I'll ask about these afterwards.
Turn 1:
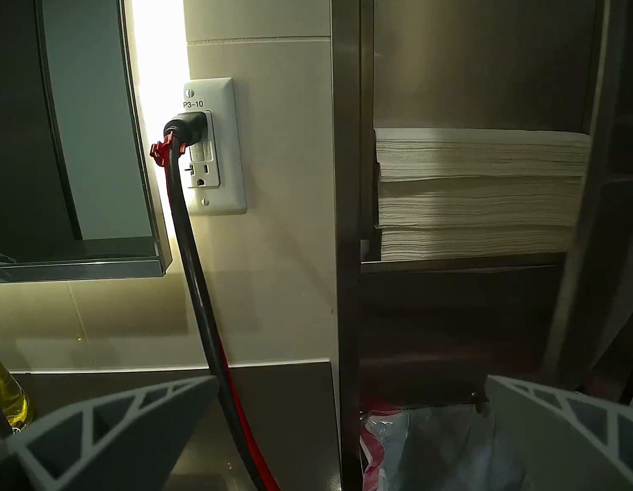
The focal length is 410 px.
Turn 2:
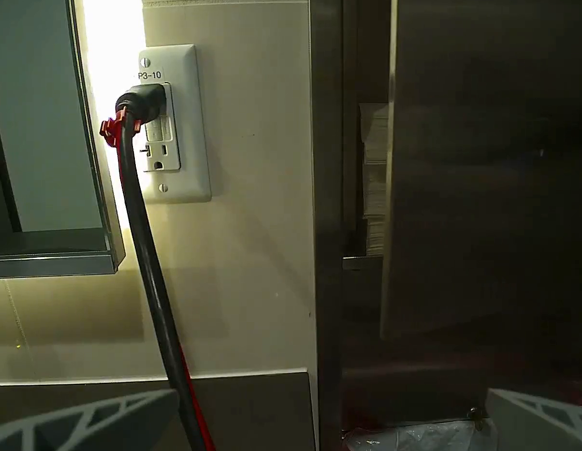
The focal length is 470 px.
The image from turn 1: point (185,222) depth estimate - 26.9cm.
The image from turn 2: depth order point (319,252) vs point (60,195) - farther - Point (319,252).
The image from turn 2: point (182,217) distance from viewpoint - 40.5cm.
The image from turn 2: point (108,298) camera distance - 42.9cm.
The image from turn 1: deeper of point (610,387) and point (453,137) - Point (610,387).
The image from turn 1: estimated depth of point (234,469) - 33.9cm.
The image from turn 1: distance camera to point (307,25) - 34.2cm.
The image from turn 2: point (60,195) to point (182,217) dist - 10.0cm.
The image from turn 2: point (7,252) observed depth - 35.6cm.
